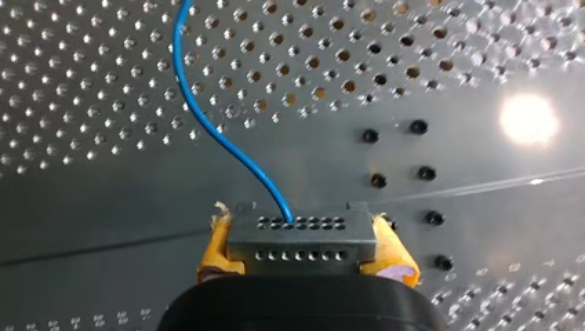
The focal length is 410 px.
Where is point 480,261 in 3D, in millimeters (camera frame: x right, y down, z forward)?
(120, 54, 268)

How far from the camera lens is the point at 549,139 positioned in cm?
25.3

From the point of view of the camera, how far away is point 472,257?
0.882 ft

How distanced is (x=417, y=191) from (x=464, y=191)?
0.094 ft

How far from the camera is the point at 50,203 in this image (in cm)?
31.1

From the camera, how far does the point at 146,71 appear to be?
28.6 centimetres

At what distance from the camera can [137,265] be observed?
30.7cm

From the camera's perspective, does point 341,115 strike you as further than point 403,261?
Yes

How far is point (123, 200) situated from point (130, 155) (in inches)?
1.33

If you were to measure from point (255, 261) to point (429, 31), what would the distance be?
0.668 feet

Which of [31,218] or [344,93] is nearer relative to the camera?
[344,93]

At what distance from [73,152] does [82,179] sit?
0.021 m

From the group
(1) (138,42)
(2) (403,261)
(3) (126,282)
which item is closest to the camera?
(2) (403,261)

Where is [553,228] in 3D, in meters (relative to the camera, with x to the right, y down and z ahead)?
(0.161, 0.032, 0.259)

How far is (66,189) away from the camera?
12.11 inches

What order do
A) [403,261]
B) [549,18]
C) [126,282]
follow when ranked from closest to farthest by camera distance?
[403,261], [549,18], [126,282]

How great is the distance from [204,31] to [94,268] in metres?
0.192

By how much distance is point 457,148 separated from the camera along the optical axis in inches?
10.30

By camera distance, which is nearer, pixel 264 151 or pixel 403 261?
pixel 403 261

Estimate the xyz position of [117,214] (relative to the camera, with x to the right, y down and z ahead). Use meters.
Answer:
(-0.129, 0.027, 0.304)

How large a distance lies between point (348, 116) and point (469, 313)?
152 millimetres

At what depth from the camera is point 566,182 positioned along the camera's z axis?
0.835ft

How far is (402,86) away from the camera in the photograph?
262 millimetres
